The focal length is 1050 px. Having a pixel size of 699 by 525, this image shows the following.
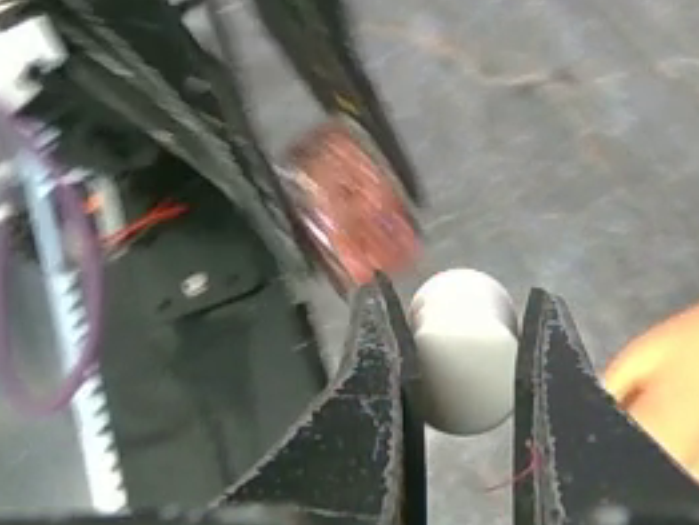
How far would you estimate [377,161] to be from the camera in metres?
0.23

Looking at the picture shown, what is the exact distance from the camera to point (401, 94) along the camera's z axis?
2.063 ft

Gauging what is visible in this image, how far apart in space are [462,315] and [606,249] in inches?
18.06

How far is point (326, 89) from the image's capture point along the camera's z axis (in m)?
0.22

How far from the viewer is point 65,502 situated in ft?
1.94

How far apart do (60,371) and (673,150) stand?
0.37m

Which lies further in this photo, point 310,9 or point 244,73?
point 244,73

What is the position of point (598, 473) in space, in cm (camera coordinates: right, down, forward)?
(2.0, 1.7, 8.4)

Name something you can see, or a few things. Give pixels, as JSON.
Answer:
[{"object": "white brush cap", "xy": [462, 347]}]

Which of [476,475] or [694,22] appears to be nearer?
[476,475]

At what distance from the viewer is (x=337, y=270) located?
21.7 centimetres

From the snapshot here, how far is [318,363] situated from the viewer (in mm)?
586

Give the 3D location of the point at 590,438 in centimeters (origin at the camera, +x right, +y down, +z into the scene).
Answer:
(2.1, 1.5, 9.2)

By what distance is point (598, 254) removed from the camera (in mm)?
571

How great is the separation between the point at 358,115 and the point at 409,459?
5.59 inches

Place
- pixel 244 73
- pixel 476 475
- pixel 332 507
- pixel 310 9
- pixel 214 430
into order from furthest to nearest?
pixel 244 73
pixel 214 430
pixel 476 475
pixel 310 9
pixel 332 507

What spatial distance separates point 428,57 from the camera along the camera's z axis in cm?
63.3

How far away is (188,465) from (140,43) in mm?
409
